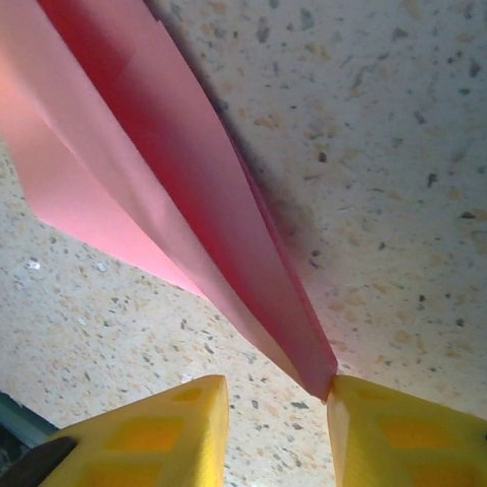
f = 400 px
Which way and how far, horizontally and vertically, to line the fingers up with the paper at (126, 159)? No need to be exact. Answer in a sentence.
Adjust 4 cm left and 5 cm up.
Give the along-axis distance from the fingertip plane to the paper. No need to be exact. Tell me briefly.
Approximately 3 cm.
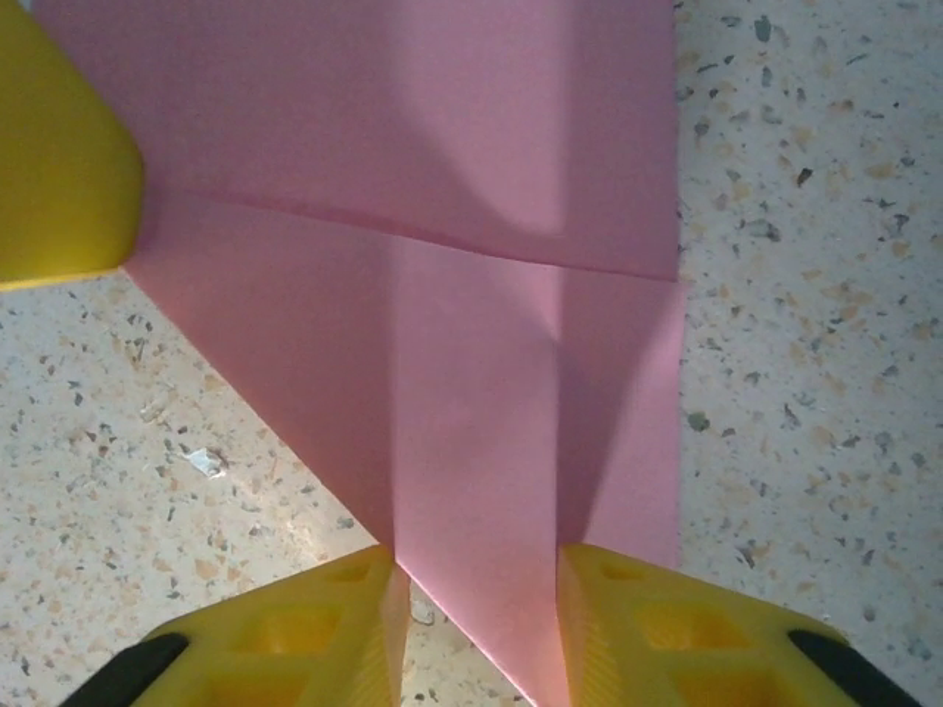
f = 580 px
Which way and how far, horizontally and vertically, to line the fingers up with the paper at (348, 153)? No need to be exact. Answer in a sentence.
Adjust 2 cm left and 6 cm up.
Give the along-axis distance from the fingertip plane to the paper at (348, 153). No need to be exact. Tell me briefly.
Approximately 3 cm.
